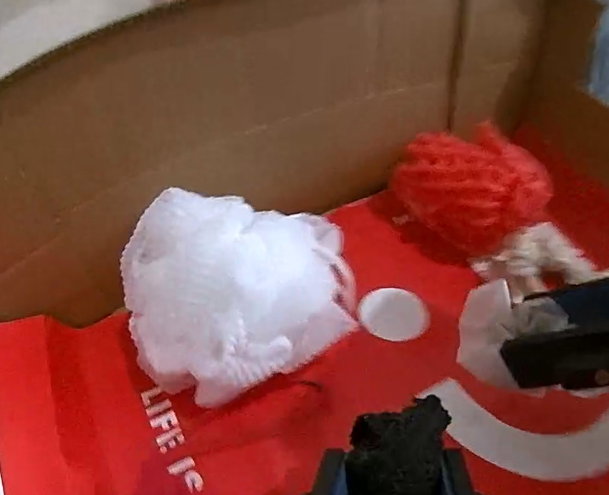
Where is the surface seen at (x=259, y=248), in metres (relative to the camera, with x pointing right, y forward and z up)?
(-0.016, 0.157, 0.000)

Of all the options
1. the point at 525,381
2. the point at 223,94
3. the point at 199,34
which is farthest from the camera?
the point at 223,94

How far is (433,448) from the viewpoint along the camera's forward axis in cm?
10.0

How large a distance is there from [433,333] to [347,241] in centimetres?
7.1

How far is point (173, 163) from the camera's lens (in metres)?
0.189

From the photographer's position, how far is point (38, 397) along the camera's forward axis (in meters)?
0.166

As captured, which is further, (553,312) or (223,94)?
(223,94)

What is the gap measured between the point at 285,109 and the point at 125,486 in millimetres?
179

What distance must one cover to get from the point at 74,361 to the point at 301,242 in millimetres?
132

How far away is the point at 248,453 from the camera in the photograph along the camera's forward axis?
165 mm

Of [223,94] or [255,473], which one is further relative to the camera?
[223,94]

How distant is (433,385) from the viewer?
6.90 inches

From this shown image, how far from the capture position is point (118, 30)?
0.141 metres

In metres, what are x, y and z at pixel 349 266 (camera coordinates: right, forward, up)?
(0.023, 0.225, -0.010)

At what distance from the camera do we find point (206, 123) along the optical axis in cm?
18.5

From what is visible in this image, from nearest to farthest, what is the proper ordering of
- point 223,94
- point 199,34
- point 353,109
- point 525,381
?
point 525,381 → point 199,34 → point 223,94 → point 353,109

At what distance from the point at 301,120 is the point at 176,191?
2.78 inches

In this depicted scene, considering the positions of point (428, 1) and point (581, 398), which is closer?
point (581, 398)

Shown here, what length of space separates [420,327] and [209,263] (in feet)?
0.339

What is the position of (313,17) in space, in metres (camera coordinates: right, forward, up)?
(-0.001, 0.171, 0.099)

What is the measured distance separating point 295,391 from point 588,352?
12.0cm

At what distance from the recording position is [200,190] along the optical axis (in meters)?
0.205

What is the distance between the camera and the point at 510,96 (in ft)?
0.802
